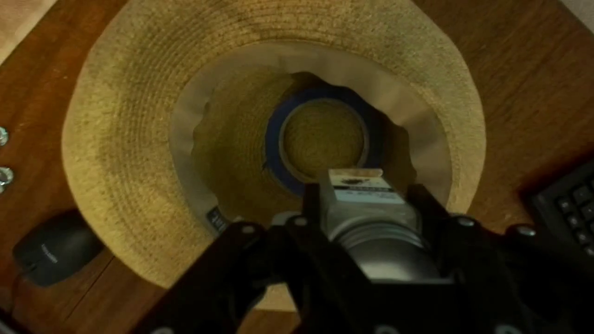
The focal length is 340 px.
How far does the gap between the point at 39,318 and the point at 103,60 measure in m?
0.359

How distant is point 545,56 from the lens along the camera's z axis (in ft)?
1.030

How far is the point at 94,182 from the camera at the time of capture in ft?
0.720

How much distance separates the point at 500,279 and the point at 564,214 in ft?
1.020

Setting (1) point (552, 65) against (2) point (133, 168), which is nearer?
(2) point (133, 168)

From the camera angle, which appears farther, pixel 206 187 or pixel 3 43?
pixel 3 43

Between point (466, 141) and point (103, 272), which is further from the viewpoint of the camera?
point (103, 272)

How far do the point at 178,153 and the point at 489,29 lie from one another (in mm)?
293

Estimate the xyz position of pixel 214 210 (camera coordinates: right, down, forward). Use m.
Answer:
(-0.064, 0.032, 0.257)

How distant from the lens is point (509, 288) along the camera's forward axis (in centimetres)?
8.5

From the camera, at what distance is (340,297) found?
8.0 cm

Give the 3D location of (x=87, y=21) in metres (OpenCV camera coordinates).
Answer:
(-0.202, -0.140, 0.324)

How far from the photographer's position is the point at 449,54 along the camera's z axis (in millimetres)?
232

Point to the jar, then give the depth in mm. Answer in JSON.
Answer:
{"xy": [377, 231], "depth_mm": 130}

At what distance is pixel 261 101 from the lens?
1.065 feet

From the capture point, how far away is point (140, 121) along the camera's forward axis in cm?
22.0

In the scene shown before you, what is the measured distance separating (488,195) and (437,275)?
0.263m

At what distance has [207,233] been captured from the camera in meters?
0.242
